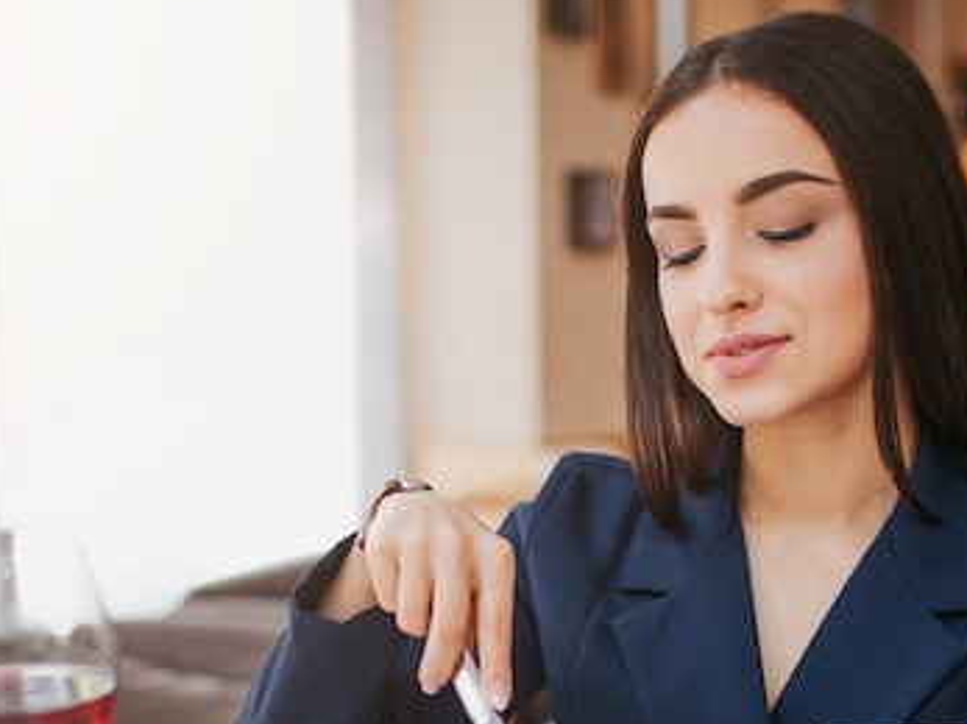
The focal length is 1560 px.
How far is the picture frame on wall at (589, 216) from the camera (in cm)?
447.7
